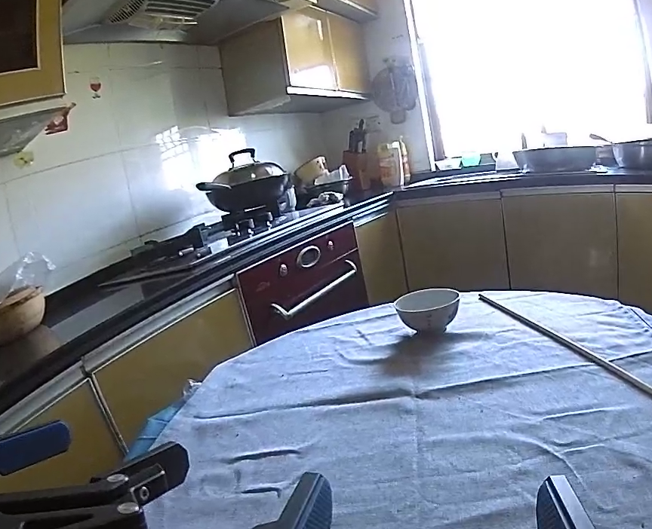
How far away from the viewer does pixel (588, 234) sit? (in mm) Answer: 1494 mm.
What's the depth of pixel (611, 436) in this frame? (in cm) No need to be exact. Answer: 39 cm, roughly.
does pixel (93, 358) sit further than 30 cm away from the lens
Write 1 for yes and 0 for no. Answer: 1
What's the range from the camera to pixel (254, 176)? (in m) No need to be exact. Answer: Estimated at 1.53 m.
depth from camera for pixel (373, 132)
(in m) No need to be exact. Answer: 2.37 m or so.
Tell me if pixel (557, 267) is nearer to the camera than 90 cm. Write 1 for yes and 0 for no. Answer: 0
